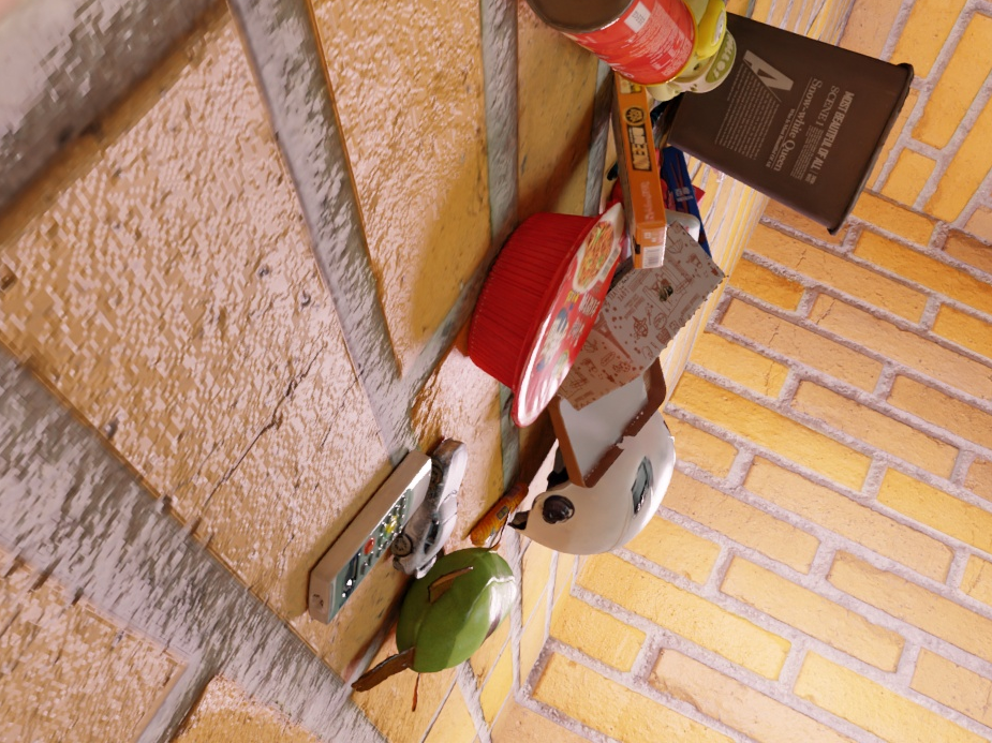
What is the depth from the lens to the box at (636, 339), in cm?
102.3
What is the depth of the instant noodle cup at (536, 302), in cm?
78.4
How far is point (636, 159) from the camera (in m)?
0.797
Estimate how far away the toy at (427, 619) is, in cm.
96.2
